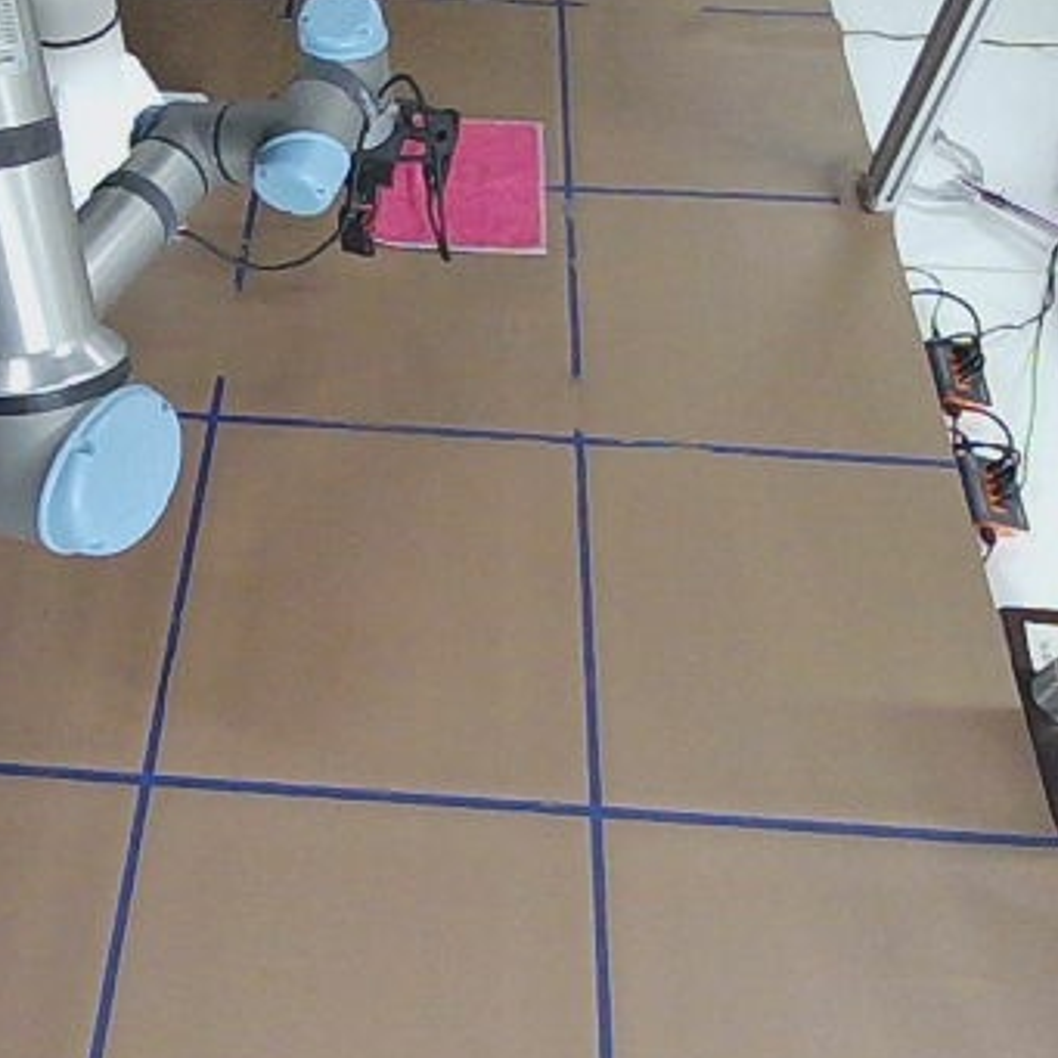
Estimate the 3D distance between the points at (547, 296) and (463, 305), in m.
0.101
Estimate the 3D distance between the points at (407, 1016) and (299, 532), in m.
0.463
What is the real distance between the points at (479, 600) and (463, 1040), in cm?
39.3
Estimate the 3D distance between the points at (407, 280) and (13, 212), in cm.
73.2
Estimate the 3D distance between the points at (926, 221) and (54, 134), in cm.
132.0
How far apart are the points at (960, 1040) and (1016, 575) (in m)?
0.545
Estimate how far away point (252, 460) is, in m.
1.222
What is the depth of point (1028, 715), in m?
1.064
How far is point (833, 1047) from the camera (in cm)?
90.2
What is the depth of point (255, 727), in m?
1.051
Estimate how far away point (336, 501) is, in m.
1.192
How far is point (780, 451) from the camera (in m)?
1.230
